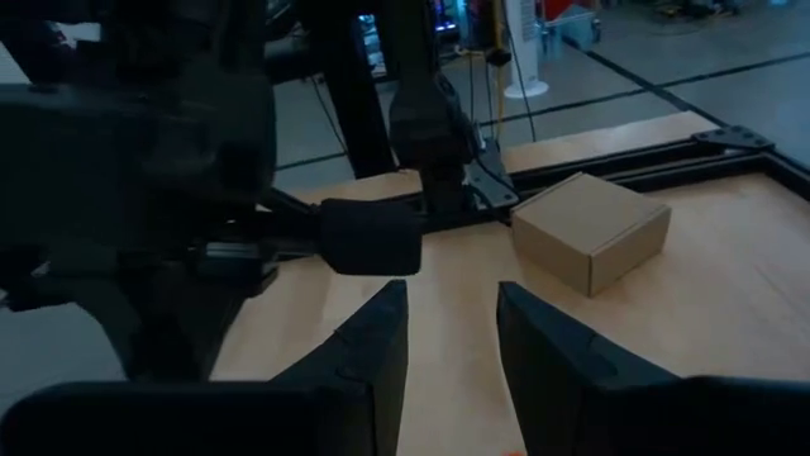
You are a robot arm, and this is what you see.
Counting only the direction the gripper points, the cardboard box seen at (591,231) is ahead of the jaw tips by 25.8 cm.
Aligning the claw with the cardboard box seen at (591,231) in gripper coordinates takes 15.7 cm right and 7.8 cm down.
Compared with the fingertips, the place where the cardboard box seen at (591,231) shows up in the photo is higher.
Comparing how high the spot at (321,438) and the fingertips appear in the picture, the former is lower.
